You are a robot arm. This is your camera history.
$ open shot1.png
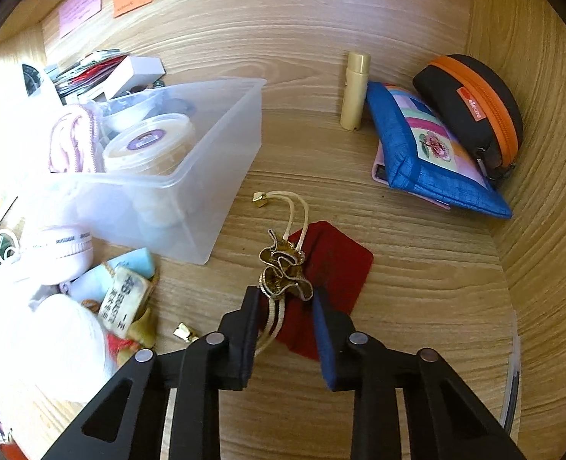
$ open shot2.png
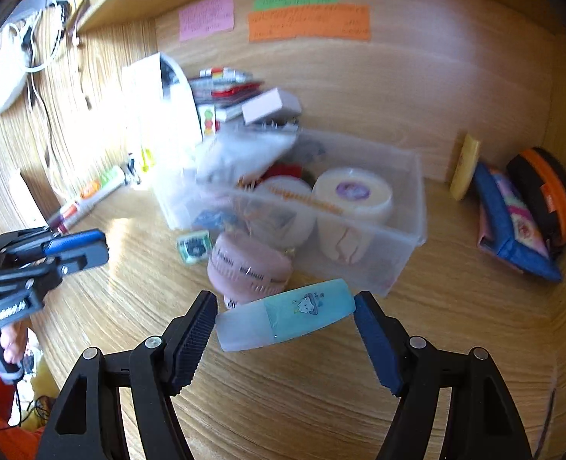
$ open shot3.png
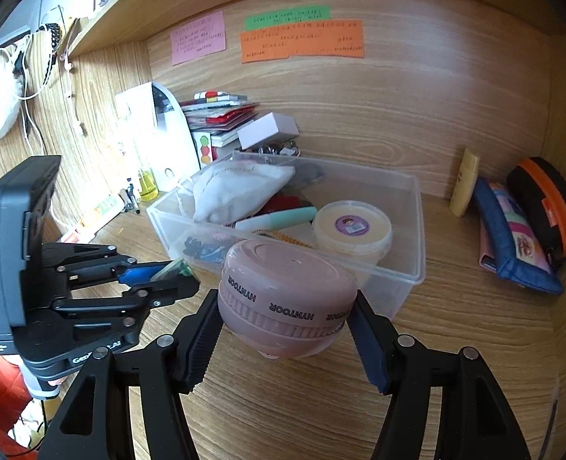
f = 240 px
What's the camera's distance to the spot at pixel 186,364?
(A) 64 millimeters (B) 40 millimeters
(A)
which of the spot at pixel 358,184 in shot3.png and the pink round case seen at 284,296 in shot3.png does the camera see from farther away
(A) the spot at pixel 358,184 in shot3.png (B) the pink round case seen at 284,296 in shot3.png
(A)
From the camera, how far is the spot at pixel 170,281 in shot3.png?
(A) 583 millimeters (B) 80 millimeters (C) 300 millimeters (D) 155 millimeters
(D)
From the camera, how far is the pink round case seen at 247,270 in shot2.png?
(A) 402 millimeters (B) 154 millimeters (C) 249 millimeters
(B)
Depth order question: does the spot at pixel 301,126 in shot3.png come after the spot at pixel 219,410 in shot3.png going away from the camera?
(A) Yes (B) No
(A)
